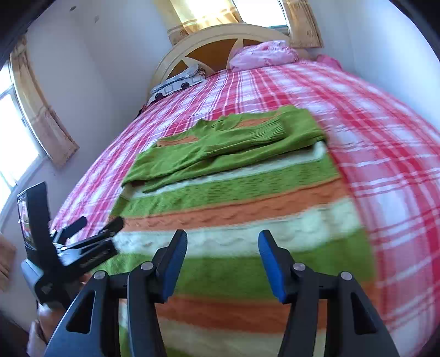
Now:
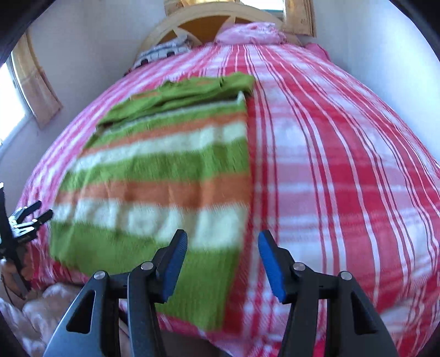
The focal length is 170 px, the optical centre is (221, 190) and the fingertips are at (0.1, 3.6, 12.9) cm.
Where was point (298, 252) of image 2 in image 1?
out of view
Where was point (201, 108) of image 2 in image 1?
[276, 168]
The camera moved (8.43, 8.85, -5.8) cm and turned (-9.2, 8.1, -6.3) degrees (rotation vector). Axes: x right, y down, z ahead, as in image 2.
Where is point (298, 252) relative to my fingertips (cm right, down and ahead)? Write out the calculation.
Same point in image 1: out of view, so can't triangulate
Depth: about 13.6 cm
Right of the camera: about 7.0 cm
Down from the camera: about 5.7 cm
From the fingertips = (right, down, depth) - fingertips = (7.0, 5.7, 13.6) - (0.1, 3.6, 12.9) = (6.9, 2.1, 0.7) cm
Between the fingers? no
